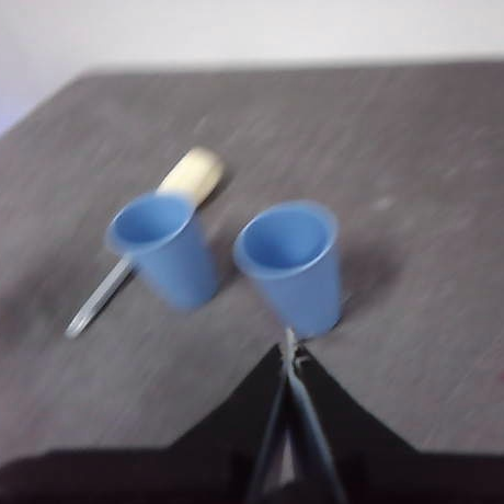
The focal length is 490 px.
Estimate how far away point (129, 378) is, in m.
0.480
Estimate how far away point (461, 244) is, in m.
0.489
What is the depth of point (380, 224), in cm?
53.5
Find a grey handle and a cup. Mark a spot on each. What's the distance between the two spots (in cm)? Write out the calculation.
Grey handle: pixel (119, 273), depth: about 56.9 cm
Cup: pixel (285, 249), depth: about 45.6 cm
Offset in the image plane: about 19.3 cm
Depth offset = 56.9 - 45.6 = 11.3 cm
Distance = sqrt(offset in the image plane^2 + depth offset^2) = sqrt(19.3^2 + 11.3^2) = 22.4 cm
